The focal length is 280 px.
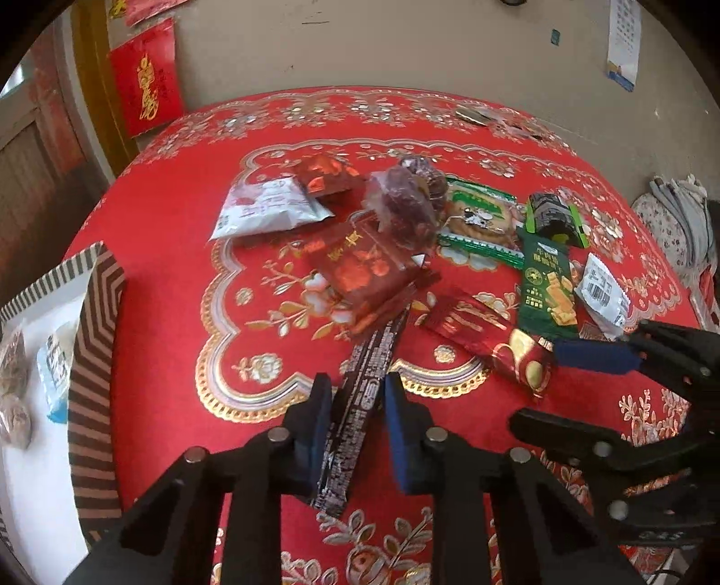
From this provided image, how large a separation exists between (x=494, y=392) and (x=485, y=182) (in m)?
0.21

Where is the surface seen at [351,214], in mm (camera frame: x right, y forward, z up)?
(-6, 197, 57)

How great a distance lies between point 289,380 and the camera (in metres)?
0.13

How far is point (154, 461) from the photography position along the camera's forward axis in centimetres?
9.2

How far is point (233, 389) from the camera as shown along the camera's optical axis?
4.75 inches

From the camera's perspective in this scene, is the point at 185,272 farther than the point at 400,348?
Yes

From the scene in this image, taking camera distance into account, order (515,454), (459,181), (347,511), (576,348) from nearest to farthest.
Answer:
(515,454)
(347,511)
(576,348)
(459,181)

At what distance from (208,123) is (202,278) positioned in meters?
0.35

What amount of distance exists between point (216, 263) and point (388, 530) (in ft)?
0.59

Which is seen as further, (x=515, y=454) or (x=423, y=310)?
(x=423, y=310)

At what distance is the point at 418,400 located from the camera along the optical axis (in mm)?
124

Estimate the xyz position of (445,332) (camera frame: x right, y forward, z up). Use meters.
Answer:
(0.046, 0.142, -0.021)

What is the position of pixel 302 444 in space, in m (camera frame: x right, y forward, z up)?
(-0.017, 0.071, -0.044)

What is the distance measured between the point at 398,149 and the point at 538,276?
0.20m

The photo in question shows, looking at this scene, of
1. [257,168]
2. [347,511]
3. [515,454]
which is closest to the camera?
[515,454]

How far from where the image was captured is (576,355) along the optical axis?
0.395 ft

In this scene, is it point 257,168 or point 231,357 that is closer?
point 231,357

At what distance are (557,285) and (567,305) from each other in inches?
0.64

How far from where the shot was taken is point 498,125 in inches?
14.65

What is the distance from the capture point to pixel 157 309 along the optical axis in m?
0.14

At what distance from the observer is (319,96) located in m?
0.40

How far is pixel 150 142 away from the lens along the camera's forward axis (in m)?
0.33

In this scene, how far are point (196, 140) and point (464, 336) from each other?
1.341 ft
